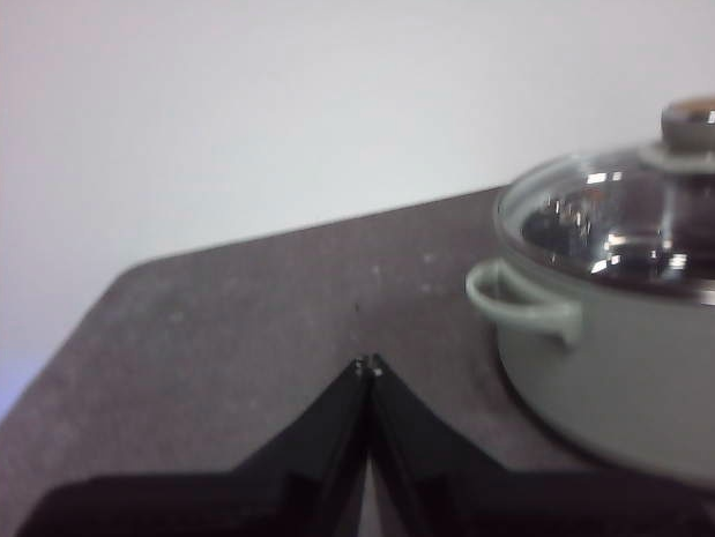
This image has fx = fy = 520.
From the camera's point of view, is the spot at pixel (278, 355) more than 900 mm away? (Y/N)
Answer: N.
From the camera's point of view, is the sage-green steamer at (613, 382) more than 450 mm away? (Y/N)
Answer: N.
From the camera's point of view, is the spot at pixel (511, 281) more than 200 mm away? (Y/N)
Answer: Y.
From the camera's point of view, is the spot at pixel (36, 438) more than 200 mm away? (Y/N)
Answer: Y.
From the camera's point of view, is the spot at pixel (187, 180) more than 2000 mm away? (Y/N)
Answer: N.
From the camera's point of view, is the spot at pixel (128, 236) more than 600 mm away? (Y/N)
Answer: Y.
